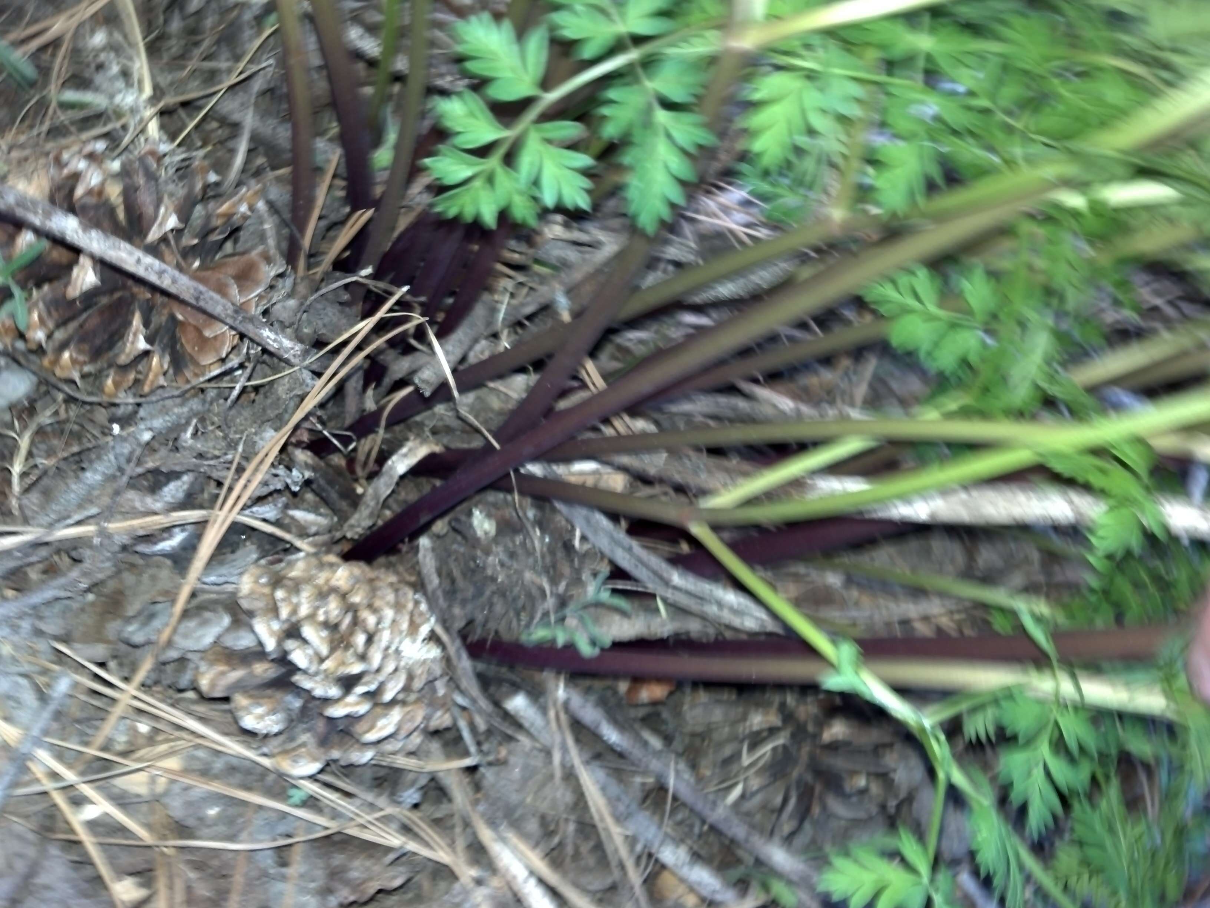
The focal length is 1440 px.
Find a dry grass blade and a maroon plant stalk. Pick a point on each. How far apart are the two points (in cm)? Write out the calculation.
Dry grass blade: pixel (241, 500), depth ≈ 42.9 cm
Maroon plant stalk: pixel (805, 660), depth ≈ 40.9 cm
Gap across the image ≈ 17.1 cm
Depth gap = 42.9 - 40.9 = 2.0 cm
Straight-line distance = √(gap across the image² + depth gap²) = √(17.1² + 2.0²) = 17.2 cm
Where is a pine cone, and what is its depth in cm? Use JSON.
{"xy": [331, 664], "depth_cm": 41.7}
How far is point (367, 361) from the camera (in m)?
0.448
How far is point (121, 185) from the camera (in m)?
0.418
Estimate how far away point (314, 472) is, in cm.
44.3
